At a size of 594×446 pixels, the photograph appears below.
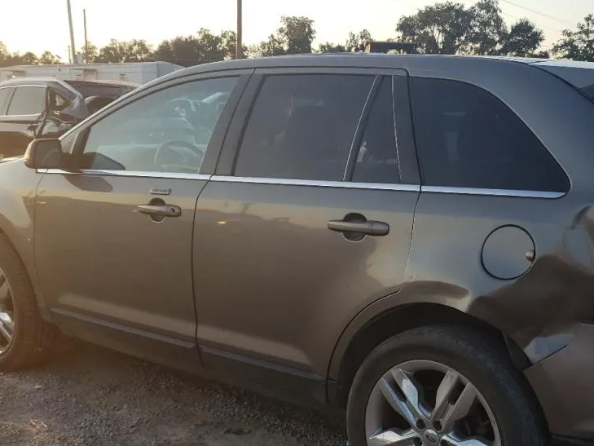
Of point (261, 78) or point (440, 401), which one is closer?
point (440, 401)

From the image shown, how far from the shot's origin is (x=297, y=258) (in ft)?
10.7

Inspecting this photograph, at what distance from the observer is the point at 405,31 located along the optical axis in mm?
57923

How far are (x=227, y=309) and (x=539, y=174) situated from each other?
59.8 inches

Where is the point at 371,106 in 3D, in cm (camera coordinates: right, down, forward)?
(30, -47, 332)

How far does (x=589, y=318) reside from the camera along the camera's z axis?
251cm

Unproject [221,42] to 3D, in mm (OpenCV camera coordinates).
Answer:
(-5790, -13884, 64412)

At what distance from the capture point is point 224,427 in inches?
160

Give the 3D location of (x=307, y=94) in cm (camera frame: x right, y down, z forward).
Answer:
(5, -55, 357)

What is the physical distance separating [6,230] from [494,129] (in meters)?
3.00

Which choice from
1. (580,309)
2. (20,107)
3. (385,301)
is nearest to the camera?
(580,309)

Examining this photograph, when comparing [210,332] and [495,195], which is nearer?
[495,195]

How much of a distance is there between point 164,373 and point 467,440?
8.14ft

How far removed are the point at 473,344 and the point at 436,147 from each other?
2.51 feet

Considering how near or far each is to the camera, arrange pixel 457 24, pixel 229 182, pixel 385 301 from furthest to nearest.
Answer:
pixel 457 24 > pixel 229 182 > pixel 385 301

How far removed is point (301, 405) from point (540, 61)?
1738 millimetres

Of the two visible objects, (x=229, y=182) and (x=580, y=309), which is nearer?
(x=580, y=309)

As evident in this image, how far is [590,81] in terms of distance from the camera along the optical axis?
2872 mm

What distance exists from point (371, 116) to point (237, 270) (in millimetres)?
870

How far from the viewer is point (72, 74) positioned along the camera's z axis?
30.2 metres

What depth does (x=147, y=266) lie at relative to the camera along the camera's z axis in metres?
3.92

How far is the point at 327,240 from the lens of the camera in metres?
3.18

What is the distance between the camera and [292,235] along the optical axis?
3291 millimetres
